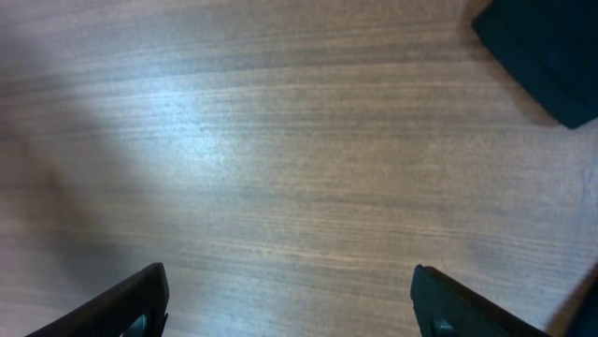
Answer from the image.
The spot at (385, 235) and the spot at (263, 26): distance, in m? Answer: 0.181
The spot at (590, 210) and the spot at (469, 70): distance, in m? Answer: 0.114
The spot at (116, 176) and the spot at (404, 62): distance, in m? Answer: 0.265
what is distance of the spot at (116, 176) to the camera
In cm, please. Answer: 28.1
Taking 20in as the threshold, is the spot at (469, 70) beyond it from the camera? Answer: No
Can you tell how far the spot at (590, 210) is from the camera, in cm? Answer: 18.7
